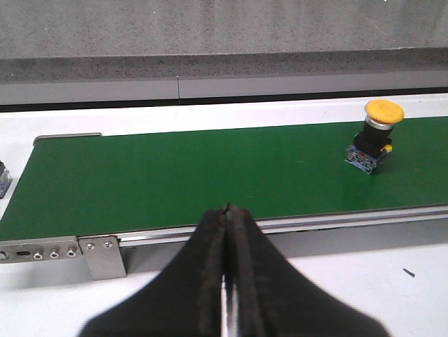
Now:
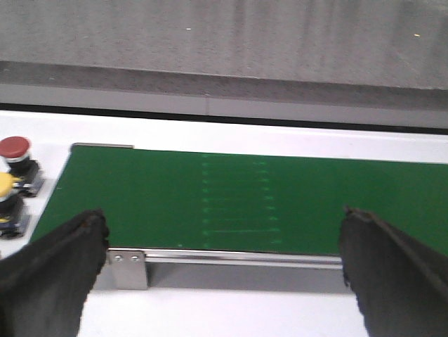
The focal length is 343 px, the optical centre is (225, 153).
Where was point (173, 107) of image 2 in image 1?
[144, 94]
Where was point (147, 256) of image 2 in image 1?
[121, 240]
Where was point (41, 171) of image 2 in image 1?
[6, 171]
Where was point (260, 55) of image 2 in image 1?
[227, 32]
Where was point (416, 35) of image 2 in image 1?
[383, 0]
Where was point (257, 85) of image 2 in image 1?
[226, 62]
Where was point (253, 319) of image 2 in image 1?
hidden
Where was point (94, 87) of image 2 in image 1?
[58, 79]
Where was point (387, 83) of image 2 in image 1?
[358, 47]
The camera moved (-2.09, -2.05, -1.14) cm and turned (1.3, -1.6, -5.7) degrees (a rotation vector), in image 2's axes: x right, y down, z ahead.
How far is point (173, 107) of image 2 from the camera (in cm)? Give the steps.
In image 1: (144, 94)
Lens distortion: small
Corrected for the turn = (144, 94) rotated by (-1.3, 1.6, 5.7) degrees = (160, 95)
Shift in x = 160 - 173 = -13 px
Pixels from centre = 160 - 225 = -65 px
Depth = (focal length × move right - pixels from centre × move ahead) / shift = (343 × (-2.09) - (-65) × (-1.14)) / (-13) = (-716.87 - 74.1) / (-13) = -790.97 / (-13) = 60.8 cm
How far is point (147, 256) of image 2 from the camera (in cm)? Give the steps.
In image 1: (121, 240)
Lens distortion: small
Corrected for the turn = (121, 240) rotated by (-1.3, 1.6, 5.7) degrees = (122, 237)
Shift in x = 122 - 147 = -25 px
Pixels from centre = 122 - 225 = -103 px
Depth = (focal length × move right - pixels from centre × move ahead) / shift = (343 × (-2.09) - (-103) × (-1.14)) / (-25) = (-716.87 - 117.42) / (-25) = -834.29 / (-25) = 33.4 cm
